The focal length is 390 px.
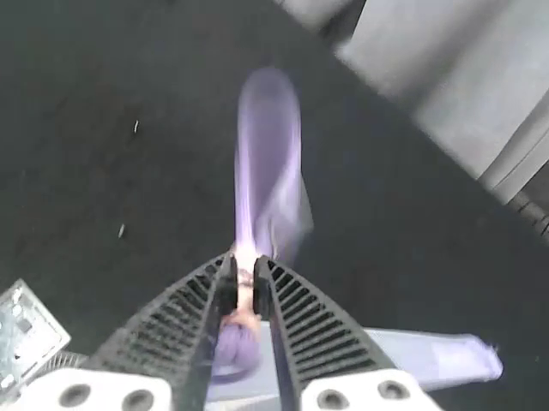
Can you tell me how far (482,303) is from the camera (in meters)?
0.365

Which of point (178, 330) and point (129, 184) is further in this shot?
point (129, 184)

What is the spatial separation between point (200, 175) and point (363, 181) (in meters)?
0.163

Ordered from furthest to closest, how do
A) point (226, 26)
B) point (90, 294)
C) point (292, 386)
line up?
point (226, 26), point (90, 294), point (292, 386)

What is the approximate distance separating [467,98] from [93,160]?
427 millimetres

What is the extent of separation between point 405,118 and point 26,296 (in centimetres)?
38.7

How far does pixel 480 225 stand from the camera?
39.4 centimetres

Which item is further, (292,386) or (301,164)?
(301,164)

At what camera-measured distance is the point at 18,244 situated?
321mm

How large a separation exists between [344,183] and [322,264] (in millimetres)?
87

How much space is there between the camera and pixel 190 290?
10.8 cm

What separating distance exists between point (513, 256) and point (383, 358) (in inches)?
14.65

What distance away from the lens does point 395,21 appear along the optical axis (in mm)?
473

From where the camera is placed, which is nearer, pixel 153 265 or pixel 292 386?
pixel 292 386

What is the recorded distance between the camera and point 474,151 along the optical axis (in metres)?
0.499

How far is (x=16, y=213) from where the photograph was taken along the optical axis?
329 millimetres

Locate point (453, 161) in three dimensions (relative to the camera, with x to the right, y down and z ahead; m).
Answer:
(0.197, -0.044, 0.418)

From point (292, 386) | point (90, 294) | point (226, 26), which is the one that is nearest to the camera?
point (292, 386)

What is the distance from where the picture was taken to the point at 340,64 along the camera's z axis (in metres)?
0.444

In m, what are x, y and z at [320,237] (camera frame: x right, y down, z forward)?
(0.048, 0.033, 0.365)

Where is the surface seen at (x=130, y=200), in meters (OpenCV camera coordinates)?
(-0.124, -0.002, 0.347)

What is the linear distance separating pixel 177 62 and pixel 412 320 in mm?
344

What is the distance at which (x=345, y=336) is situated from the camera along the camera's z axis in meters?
0.093
